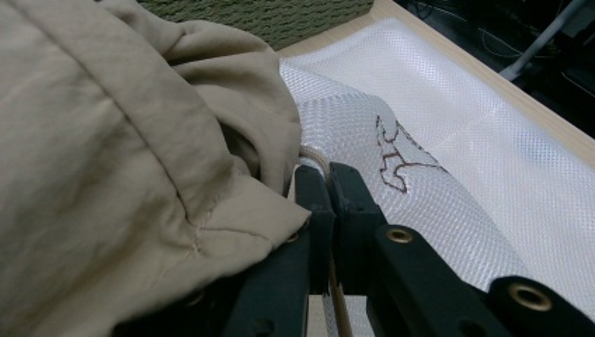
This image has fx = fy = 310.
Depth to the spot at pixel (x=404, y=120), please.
0.325 meters.
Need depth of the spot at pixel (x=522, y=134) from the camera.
0.331 meters.
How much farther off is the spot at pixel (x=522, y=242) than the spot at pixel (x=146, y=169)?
0.197 meters.
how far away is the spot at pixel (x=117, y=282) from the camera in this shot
0.064 meters.
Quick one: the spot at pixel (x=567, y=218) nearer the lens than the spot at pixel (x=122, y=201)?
No.
